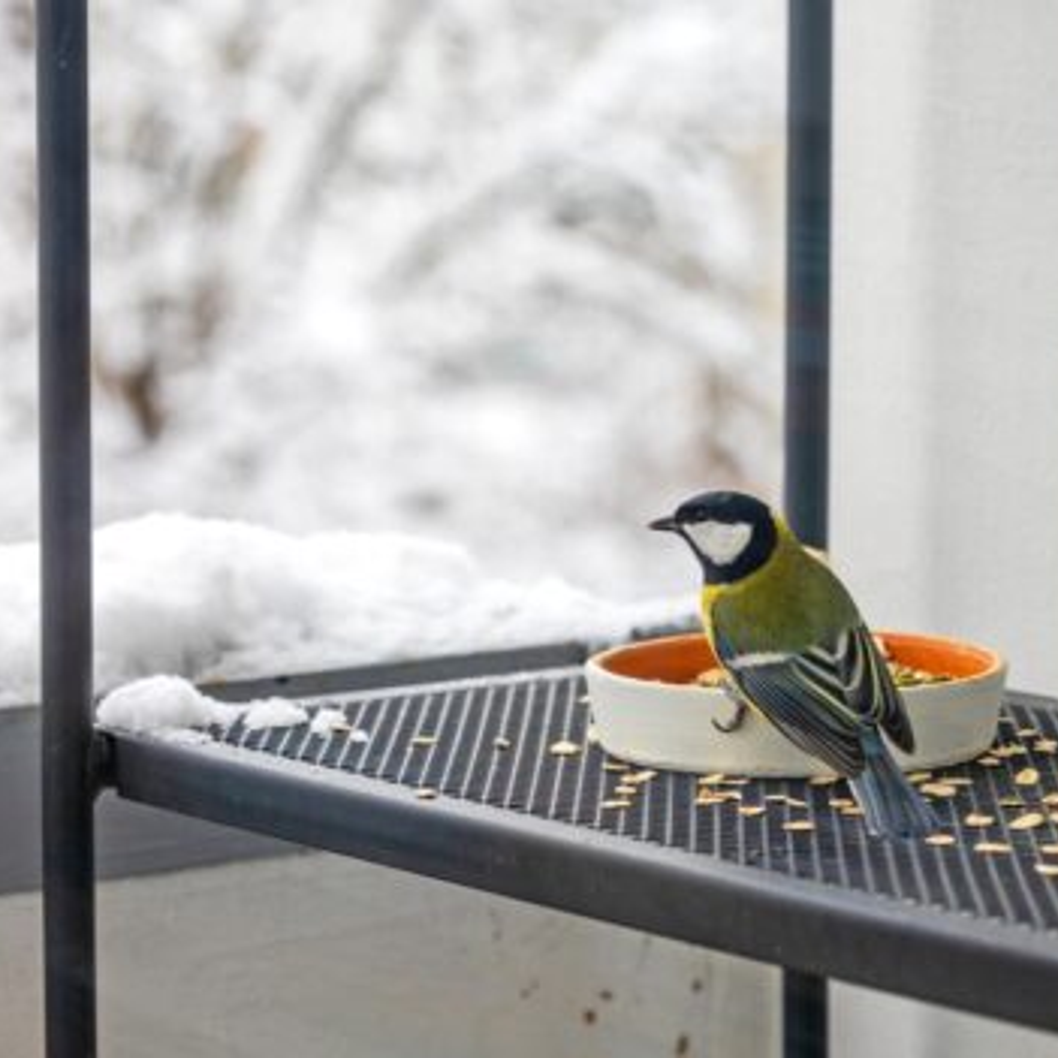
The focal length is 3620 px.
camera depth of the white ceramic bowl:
3.7 ft
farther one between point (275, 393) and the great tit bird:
Point (275, 393)
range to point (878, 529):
5.1 ft
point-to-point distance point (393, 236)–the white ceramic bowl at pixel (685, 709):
1.6 ft
